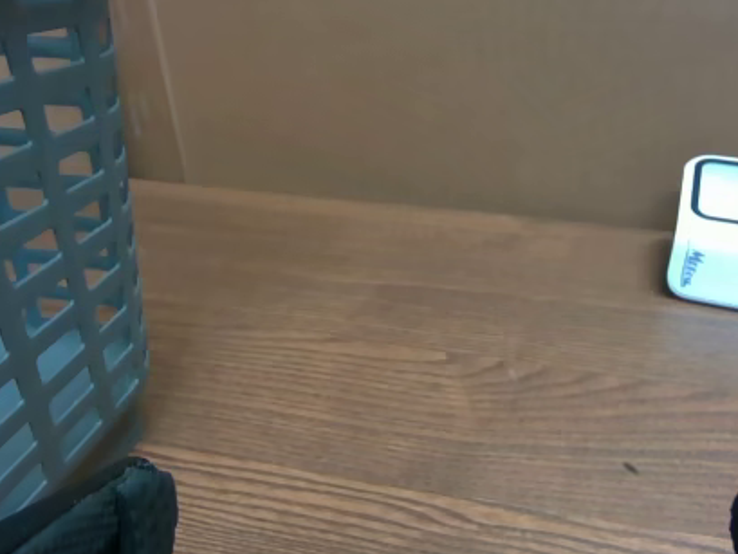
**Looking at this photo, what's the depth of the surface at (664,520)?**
0.271 meters

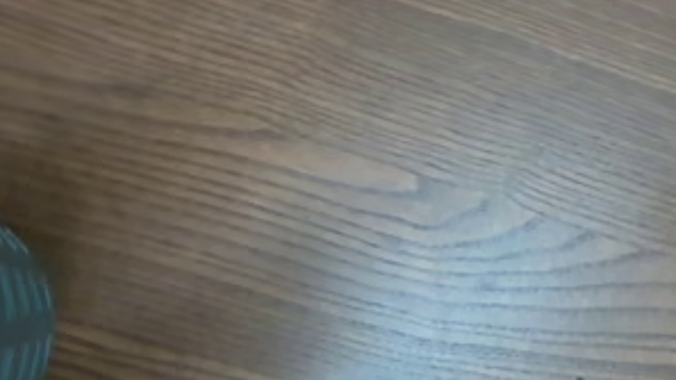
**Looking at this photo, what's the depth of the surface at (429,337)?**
0.386 meters

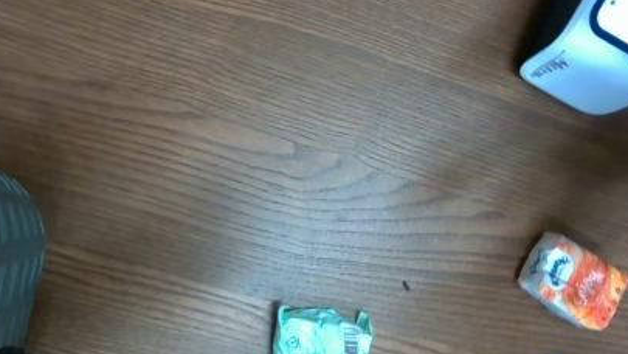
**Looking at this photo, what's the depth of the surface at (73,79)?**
0.366 meters

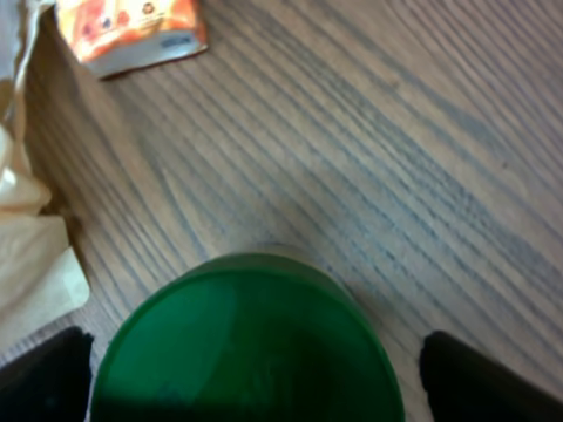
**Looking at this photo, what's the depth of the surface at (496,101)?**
0.164 meters

